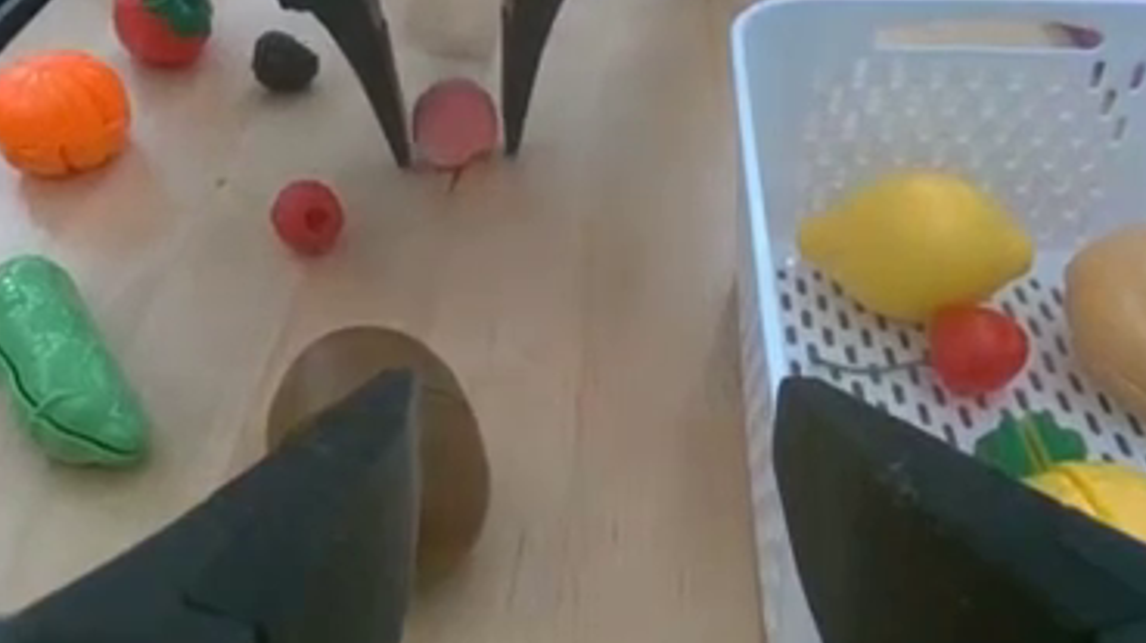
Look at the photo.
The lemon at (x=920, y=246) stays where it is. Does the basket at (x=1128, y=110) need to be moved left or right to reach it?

left

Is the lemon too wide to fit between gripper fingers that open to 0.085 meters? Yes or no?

no

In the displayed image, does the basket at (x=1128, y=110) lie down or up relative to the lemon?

up

